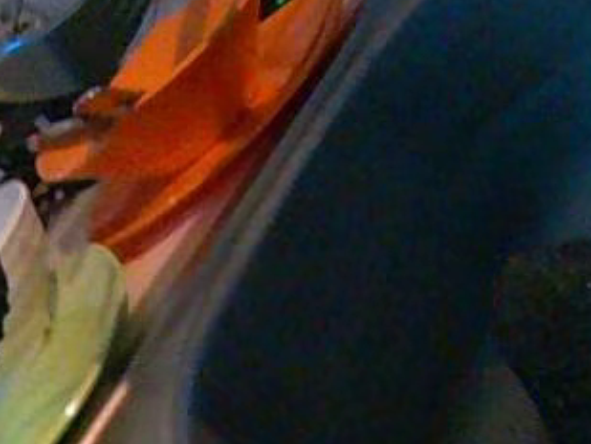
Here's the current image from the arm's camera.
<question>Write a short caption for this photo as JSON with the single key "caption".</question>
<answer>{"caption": "A blurry close-up of orange and pale green objects beside a large dark shape"}</answer>
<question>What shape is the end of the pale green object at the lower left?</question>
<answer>Rounded</answer>
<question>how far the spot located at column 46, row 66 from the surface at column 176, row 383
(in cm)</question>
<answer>16.4 cm.</answer>
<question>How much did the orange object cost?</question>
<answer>Can't tell from the photo</answer>
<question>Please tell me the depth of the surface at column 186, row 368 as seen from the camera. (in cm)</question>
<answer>31.1 cm.</answer>
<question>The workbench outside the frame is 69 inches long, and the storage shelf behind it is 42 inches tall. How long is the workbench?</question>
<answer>The workbench is 69 inches long.</answer>
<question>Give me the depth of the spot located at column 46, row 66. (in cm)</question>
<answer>17.7 cm.</answer>
